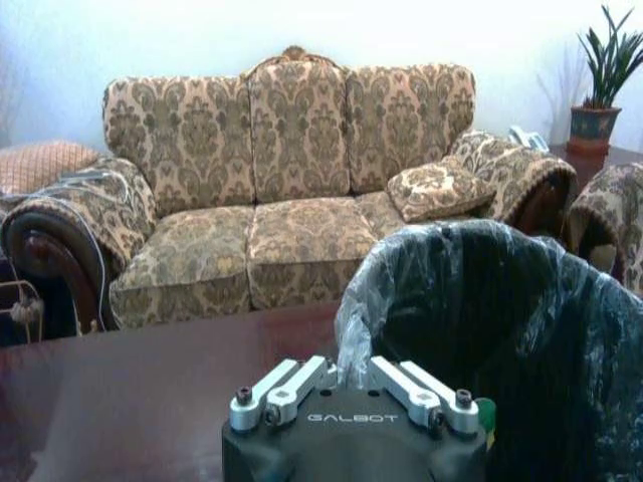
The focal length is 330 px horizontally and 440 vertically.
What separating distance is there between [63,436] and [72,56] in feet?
5.91

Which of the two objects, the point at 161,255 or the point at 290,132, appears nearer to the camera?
the point at 161,255

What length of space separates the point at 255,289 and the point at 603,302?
1.17 m

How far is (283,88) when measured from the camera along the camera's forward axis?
1.75 meters

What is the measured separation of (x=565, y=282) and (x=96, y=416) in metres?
0.83

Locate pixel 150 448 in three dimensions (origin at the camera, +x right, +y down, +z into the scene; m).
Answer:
(-0.332, 0.294, 0.614)

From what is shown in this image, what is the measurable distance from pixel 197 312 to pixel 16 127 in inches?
60.81

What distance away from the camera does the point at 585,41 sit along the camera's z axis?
2.22m

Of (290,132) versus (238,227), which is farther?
(290,132)

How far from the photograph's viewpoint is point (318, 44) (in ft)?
6.48

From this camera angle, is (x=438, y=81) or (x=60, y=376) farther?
(x=438, y=81)

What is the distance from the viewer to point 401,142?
1.84m

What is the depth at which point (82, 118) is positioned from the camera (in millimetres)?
1893

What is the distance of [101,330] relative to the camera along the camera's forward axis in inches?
50.18

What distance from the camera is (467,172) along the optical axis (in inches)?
63.26

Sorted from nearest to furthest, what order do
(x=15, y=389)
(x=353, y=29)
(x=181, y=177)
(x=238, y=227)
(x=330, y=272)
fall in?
1. (x=15, y=389)
2. (x=330, y=272)
3. (x=238, y=227)
4. (x=181, y=177)
5. (x=353, y=29)

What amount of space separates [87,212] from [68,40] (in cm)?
103.1

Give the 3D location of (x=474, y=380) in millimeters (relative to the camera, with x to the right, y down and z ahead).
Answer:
(137, 94, 296)

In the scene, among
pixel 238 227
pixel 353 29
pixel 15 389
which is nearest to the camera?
pixel 15 389

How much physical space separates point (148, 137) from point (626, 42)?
9.267 ft

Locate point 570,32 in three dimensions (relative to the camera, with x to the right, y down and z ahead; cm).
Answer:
(165.7, -106.0, 218.7)

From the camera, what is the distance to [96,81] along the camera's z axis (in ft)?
6.07

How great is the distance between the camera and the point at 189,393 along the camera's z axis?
0.71 meters
